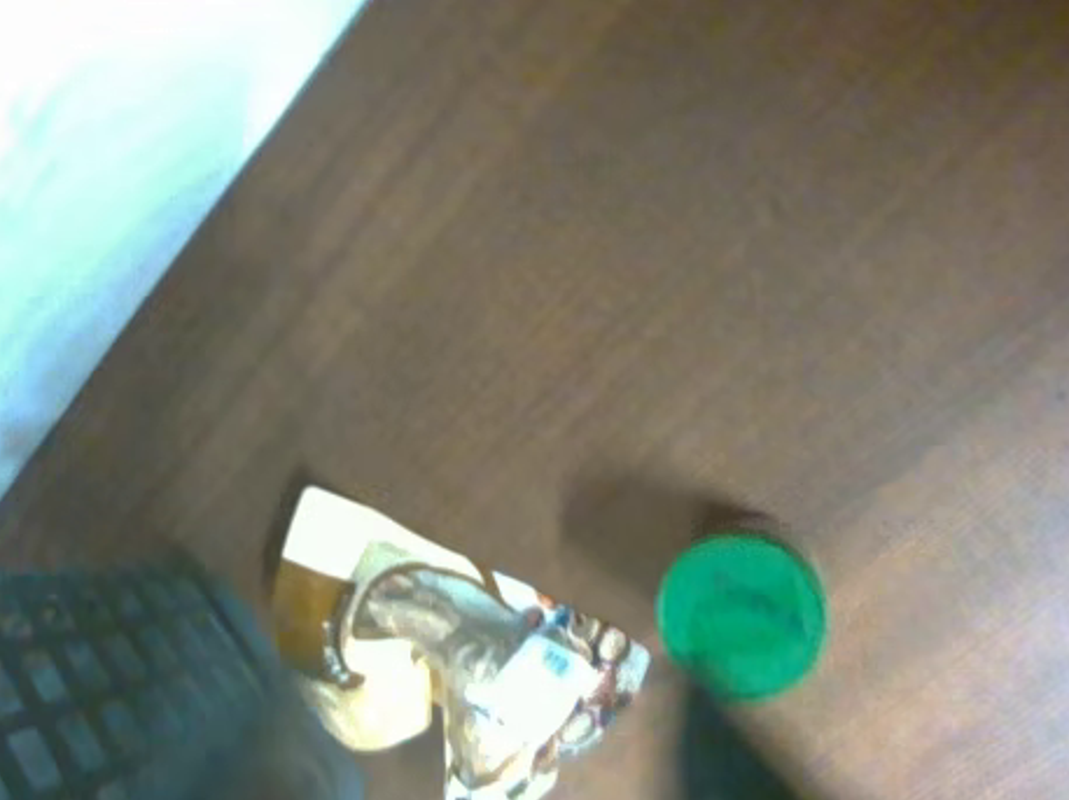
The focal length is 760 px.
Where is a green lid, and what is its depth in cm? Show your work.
Position in the image: (741, 607)
Opposite edges: (682, 554), (802, 674)
Apparent size = sqrt((802 - 682)^2 + (674 - 554)^2) = 170 px
True size ≈ 6.5 cm
Distance from the camera = focal length * true size / apparent size = 760 * 6.5 / 170 = 29.1 cm
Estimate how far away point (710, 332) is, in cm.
39.2
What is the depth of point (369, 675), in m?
0.42
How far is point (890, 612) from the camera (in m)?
0.36
